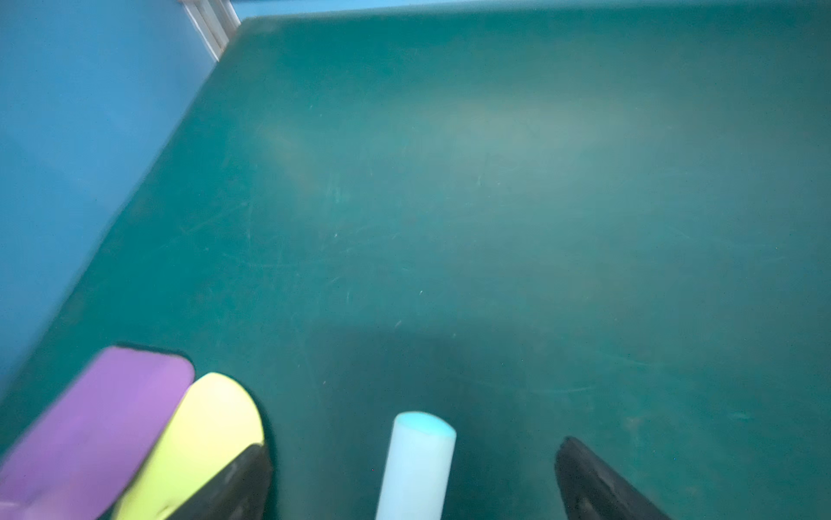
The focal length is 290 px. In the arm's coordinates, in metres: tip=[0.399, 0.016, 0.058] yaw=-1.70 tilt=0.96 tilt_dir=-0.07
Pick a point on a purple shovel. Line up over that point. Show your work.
Purple shovel: pixel (73, 461)
Going straight down, the gripper lands at: (416, 457)
Offset right in the picture ~ -0.167 m
Offset up in the picture ~ -0.001 m
Picture right, in the arm's axes = (cos(yaw), sin(yaw)) = (cos(-1.70), sin(-1.70)) = (-0.129, -0.992)
Picture up, in the arm's axes = (-sin(yaw), cos(yaw)) = (0.992, -0.129)
Move = offset right * picture right + offset up * picture up = -0.167 * (-0.129, -0.992) + (-0.001) * (0.992, -0.129) = (0.021, 0.166) m
Goal = tip + move = (0.399, 0.016) + (0.021, 0.166) = (0.420, 0.182) m
Distance to move = sqrt(0.021**2 + 0.166**2) = 0.167 m
Lined up already (within 0.02 m)? 0.167 >= 0.02, so no
